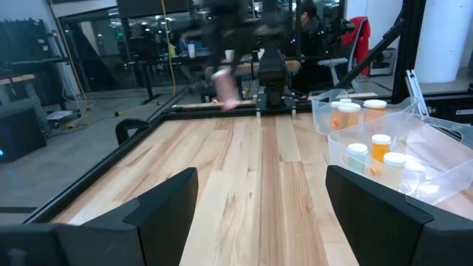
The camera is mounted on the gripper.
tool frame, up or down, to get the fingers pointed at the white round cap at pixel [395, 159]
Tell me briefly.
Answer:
Move down.
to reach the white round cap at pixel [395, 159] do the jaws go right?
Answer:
yes
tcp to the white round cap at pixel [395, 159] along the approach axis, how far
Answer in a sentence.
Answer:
In the gripper's forward direction, the gap from the tips to the white round cap at pixel [395, 159] measures 0.196 m.
